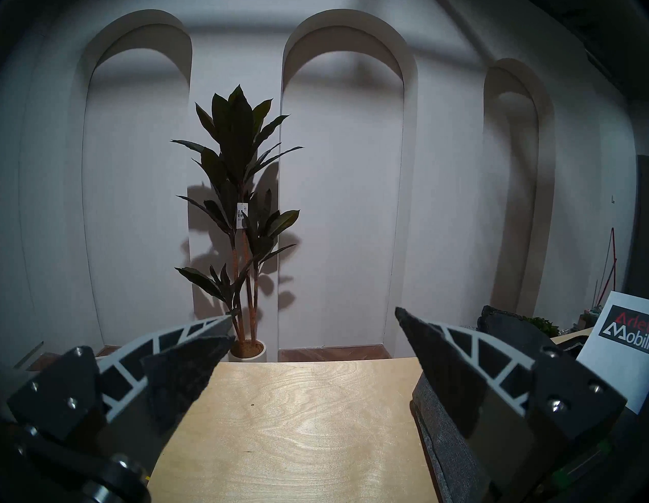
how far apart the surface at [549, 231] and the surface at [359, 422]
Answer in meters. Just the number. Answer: 2.25
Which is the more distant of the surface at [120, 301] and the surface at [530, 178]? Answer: surface at [530, 178]
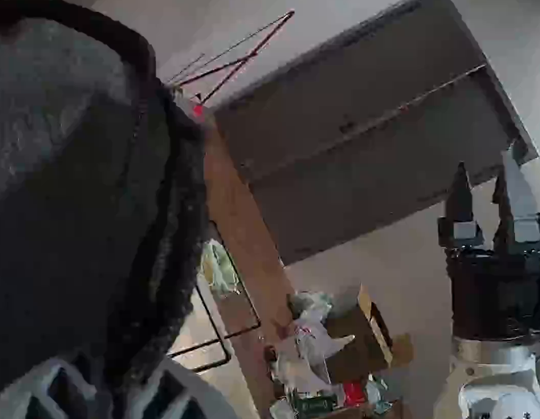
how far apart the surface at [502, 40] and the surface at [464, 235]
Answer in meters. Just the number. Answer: 4.09
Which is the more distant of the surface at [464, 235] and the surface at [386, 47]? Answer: surface at [386, 47]
